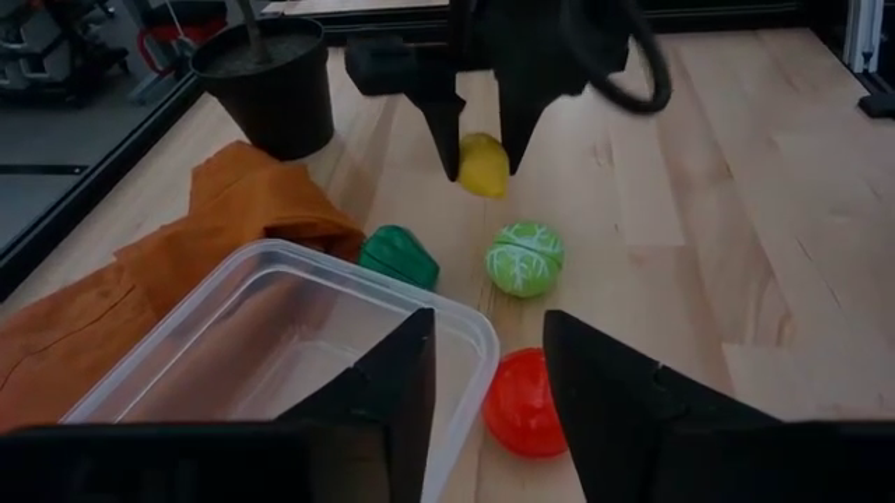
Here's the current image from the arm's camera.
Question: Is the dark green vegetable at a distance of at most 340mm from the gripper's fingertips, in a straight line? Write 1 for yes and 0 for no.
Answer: 1

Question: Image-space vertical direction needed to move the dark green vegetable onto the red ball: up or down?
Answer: down

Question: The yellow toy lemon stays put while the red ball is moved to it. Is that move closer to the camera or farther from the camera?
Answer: farther

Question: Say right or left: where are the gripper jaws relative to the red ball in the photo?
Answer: left

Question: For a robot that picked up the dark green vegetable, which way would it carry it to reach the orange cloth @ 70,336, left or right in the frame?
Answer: left

